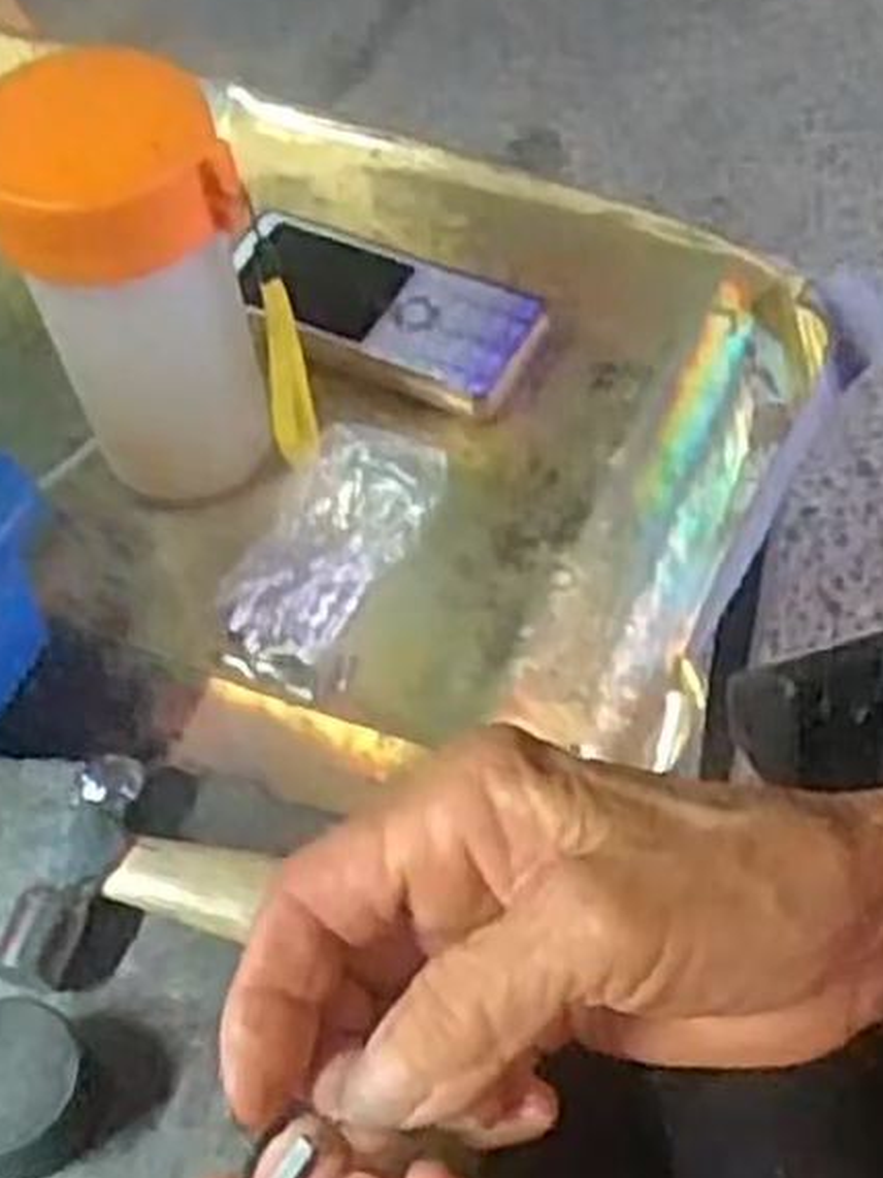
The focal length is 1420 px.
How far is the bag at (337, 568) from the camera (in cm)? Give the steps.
Opposite edges: (399, 433), (247, 676)
Real size: about 9.6 cm
Size in the image = sqrt((399 - 247)^2 + (676 - 433)^2) = 287 px
Distance from the camera = focal length * real size / size in the image = 1420 * 9.6 / 287 = 47.5 cm
